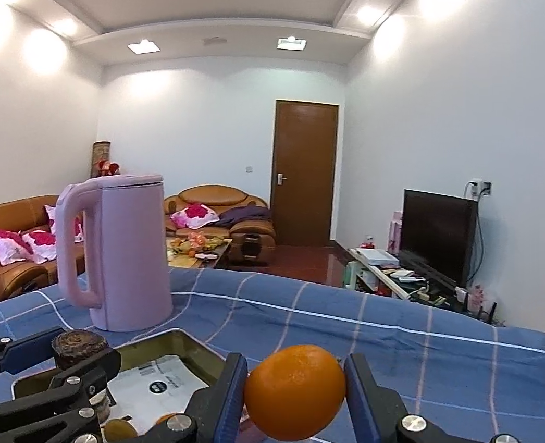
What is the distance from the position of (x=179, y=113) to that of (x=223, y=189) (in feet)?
4.32

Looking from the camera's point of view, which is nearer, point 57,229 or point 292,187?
point 57,229

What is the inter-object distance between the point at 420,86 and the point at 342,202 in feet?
7.52

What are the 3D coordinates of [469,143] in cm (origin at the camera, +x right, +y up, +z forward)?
(112.0, 50.4, 157.9)

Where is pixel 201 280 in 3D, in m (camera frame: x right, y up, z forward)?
(-0.115, -0.093, 0.505)

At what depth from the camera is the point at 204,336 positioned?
402mm

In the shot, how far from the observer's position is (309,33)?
3416 mm

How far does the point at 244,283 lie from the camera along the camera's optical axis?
46.9 centimetres

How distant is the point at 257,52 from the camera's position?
407.8cm

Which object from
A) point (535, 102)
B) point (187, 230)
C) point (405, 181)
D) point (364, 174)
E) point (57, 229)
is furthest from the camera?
point (364, 174)

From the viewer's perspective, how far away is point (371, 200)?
125.26 inches

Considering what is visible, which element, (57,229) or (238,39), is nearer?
(57,229)

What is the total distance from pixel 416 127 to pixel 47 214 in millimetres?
3383

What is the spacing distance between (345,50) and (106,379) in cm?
448.8

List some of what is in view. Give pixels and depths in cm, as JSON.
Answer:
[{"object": "cloth", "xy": [472, 363], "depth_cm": 28.9}]

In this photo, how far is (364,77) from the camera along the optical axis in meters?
3.47

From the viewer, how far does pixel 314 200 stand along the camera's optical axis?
14.663 feet

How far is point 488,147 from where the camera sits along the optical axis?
1.39 m
